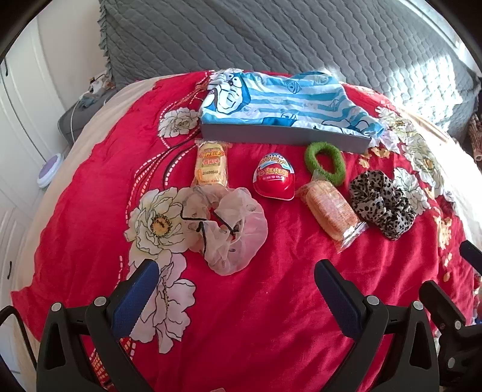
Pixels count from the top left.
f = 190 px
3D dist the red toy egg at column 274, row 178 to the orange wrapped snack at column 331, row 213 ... 3 inches
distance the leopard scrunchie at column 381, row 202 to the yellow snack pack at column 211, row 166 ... 9 inches
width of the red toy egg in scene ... 2 inches
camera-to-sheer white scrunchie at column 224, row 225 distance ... 7 inches
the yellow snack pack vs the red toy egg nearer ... the red toy egg
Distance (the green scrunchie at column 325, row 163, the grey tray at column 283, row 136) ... 3 inches
